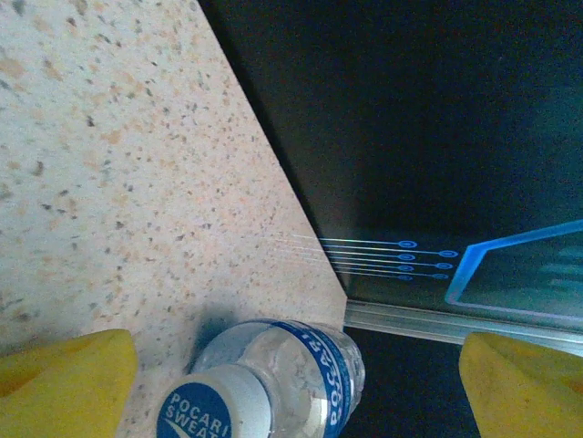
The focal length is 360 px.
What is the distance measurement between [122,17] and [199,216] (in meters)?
0.08

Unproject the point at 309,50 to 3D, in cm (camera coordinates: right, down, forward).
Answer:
(0.8, -7.6, 15.9)

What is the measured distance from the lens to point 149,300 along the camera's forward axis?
125 millimetres

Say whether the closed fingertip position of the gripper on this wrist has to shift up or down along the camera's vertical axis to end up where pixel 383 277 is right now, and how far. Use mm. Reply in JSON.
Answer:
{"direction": "down", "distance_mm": 42}

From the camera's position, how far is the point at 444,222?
28.8 centimetres

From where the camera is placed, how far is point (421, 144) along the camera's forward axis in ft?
0.67

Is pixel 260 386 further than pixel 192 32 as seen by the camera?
No

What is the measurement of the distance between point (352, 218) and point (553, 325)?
39.1cm

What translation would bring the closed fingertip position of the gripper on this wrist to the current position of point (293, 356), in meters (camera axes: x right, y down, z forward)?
(0.000, 0.017, 0.039)

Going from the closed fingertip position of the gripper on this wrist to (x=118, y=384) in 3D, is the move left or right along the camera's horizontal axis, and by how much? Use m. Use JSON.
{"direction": "left", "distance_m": 0.044}

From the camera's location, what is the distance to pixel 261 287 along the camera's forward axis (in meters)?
0.22

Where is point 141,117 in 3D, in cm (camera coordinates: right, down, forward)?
(-4.9, -3.3, 11.6)

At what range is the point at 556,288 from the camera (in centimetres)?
37.6

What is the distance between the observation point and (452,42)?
144 millimetres

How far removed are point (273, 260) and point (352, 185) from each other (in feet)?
0.26

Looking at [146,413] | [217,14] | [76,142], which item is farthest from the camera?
[217,14]

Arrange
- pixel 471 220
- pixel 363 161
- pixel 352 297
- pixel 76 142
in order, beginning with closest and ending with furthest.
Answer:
pixel 76 142 < pixel 363 161 < pixel 471 220 < pixel 352 297

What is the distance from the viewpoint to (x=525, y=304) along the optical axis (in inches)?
17.41

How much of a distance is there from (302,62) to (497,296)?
1.324 ft

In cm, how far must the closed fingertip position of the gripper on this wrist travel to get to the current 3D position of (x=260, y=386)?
3.1

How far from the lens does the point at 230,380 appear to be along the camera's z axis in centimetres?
10.6

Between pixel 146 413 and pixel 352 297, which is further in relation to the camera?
pixel 352 297

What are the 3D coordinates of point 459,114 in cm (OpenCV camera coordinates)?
(8.5, -5.3, 17.9)

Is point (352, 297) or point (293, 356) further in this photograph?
point (352, 297)

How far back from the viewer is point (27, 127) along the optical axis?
0.267 feet

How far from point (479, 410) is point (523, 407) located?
0.02 meters

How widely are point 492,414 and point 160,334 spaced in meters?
0.11
